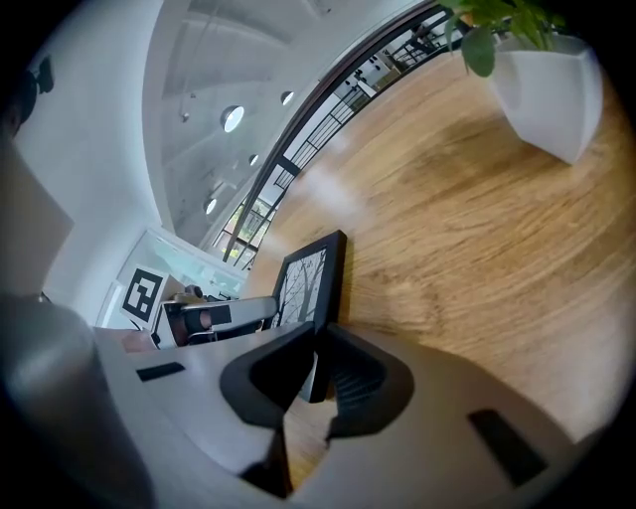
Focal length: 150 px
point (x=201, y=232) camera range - 3784 mm.
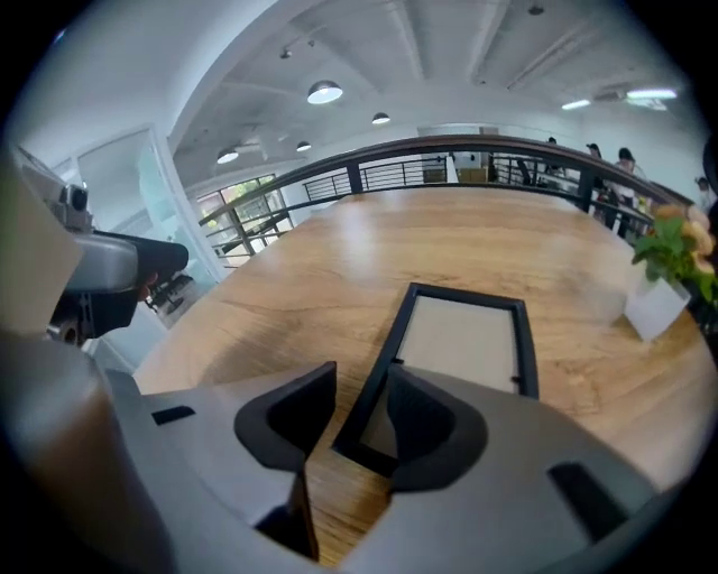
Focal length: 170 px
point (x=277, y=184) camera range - 983 mm.
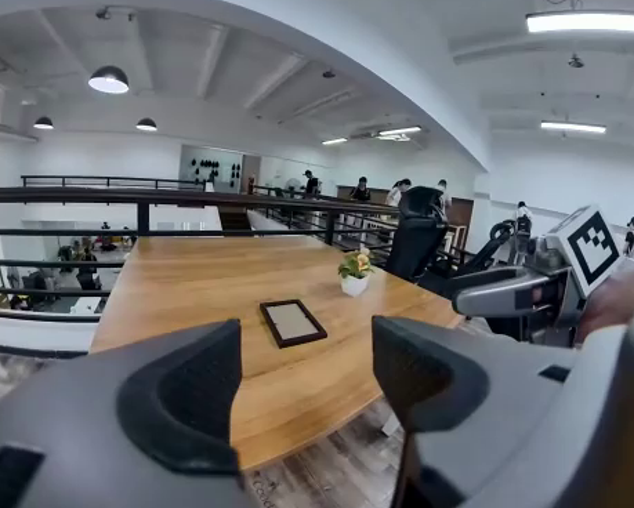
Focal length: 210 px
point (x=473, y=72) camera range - 2157 mm.
